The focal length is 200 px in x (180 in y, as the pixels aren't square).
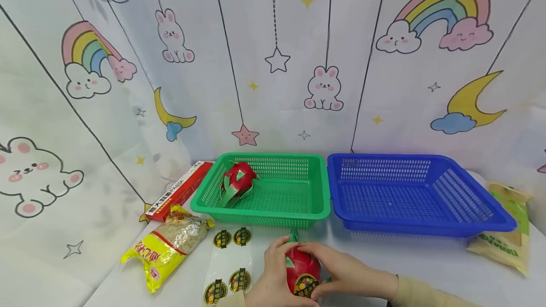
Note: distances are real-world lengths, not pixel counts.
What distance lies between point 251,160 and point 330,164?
0.858 ft

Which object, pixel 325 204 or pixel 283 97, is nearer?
pixel 325 204

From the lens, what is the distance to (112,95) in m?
0.494

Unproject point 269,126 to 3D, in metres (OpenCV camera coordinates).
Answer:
(-0.008, -0.104, 0.694)

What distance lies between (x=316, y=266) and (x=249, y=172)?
335 millimetres

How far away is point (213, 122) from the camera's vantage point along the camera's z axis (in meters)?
0.717

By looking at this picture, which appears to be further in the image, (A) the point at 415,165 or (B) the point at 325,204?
(A) the point at 415,165

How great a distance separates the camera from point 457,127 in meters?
0.583

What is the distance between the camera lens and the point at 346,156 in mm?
626

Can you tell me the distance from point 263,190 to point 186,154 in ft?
1.239

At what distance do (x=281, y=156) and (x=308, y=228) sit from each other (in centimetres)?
25.3

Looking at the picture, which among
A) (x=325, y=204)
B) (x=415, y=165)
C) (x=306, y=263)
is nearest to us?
(x=306, y=263)

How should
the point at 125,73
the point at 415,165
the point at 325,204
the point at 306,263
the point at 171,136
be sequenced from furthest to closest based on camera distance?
the point at 171,136 → the point at 415,165 → the point at 125,73 → the point at 325,204 → the point at 306,263

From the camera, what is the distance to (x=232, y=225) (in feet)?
1.807

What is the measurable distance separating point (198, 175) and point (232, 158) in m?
0.153

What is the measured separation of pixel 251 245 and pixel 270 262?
0.481 feet

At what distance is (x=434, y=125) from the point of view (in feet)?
1.939

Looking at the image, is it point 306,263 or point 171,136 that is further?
point 171,136

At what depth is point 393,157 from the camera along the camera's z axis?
608 mm

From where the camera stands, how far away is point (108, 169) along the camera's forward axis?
0.466 meters

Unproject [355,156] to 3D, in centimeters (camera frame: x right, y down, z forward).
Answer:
(26.3, 1.1, 62.7)

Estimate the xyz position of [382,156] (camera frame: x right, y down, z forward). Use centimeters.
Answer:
(34.1, 1.2, 61.6)

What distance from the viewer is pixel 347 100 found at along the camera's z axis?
1.970 ft
